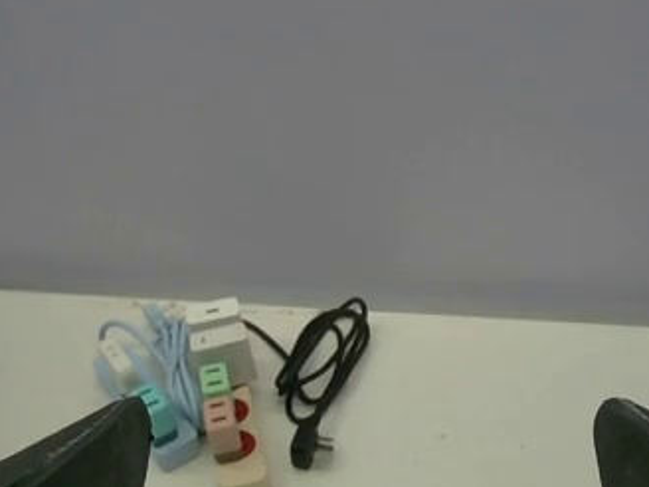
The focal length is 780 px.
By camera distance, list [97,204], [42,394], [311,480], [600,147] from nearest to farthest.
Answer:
1. [311,480]
2. [600,147]
3. [42,394]
4. [97,204]

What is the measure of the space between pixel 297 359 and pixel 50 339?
0.308 meters

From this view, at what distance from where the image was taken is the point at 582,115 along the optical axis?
763 millimetres

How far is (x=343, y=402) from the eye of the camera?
788 mm

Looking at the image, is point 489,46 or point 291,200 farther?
point 291,200

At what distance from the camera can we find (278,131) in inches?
33.35

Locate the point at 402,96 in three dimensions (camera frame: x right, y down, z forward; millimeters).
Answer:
(79, -146, 793)

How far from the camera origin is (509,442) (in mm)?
723

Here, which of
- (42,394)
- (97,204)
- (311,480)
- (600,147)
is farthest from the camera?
(97,204)

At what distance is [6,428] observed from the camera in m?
0.806

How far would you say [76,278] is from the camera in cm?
102.6

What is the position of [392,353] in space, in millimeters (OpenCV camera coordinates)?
(75, 121, 845)

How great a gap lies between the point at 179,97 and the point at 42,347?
0.327 metres

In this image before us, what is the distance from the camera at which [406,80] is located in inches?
30.89

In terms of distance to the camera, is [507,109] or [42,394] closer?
[507,109]

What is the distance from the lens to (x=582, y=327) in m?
0.852

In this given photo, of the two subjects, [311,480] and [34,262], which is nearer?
[311,480]

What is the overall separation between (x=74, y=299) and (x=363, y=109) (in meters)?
0.443

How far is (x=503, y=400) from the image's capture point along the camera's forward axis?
0.770 meters

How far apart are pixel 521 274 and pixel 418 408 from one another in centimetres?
21.2

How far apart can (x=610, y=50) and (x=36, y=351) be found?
0.693 meters

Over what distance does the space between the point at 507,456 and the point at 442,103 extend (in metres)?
0.352

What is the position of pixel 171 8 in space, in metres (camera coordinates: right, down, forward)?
(-0.149, -0.228, 0.800)
